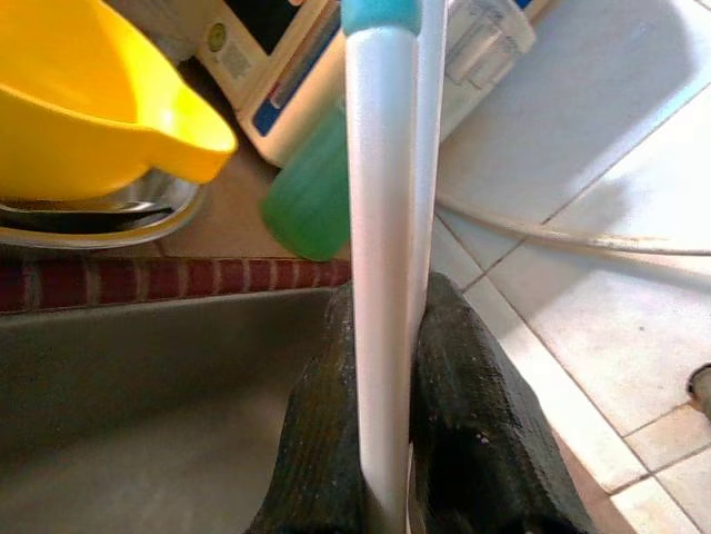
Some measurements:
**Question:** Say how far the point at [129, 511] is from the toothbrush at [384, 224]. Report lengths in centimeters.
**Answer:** Estimated: 28 centimeters.

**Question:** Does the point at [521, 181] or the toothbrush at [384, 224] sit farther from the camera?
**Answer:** The point at [521, 181], by depth.

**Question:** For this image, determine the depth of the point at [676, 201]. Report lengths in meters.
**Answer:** The point at [676, 201] sits about 0.32 meters away.

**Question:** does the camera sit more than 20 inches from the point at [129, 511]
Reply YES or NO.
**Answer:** NO

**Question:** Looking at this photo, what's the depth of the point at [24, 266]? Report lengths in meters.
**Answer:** Close to 0.14 meters.

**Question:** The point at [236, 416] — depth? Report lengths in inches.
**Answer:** The camera is 13 inches from the point at [236, 416].

